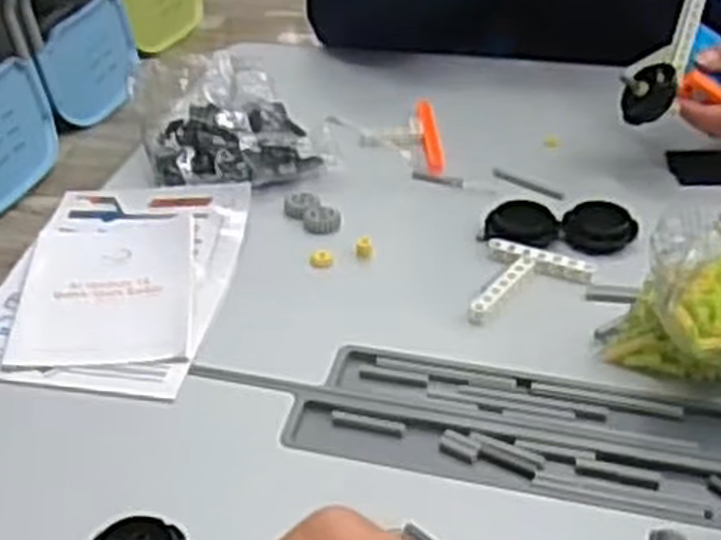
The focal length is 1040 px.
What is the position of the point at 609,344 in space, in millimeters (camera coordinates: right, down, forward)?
(139, 41, 610)

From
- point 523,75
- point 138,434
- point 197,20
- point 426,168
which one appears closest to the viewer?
point 138,434

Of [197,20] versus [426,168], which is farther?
[197,20]

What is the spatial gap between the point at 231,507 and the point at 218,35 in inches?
76.22

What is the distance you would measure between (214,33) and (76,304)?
1806 millimetres

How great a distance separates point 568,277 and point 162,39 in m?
1.780

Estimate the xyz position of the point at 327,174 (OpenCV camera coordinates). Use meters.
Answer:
(-0.024, -0.071, 0.769)

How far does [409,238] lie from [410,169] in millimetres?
84

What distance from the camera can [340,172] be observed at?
2.525ft

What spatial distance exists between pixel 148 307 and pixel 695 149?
0.435 meters

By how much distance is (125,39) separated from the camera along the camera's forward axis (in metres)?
2.165

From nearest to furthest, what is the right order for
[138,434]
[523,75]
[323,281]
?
[138,434], [323,281], [523,75]

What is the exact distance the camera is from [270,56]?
94.9 centimetres

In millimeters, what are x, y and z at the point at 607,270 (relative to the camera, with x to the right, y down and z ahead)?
(152, -1, 673)

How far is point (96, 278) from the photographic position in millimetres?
661

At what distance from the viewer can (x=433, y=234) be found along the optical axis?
2.335ft

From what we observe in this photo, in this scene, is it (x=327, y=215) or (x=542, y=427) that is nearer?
(x=542, y=427)

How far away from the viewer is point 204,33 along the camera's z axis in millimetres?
2342

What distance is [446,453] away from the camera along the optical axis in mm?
550

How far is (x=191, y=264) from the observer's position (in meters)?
0.671

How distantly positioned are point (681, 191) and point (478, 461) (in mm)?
313

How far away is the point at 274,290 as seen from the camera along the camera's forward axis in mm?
655

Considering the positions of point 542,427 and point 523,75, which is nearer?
point 542,427
